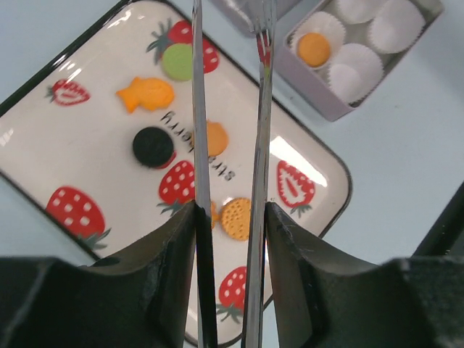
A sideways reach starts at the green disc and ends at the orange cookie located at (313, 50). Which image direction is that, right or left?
right
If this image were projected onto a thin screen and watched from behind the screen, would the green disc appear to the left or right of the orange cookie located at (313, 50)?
right
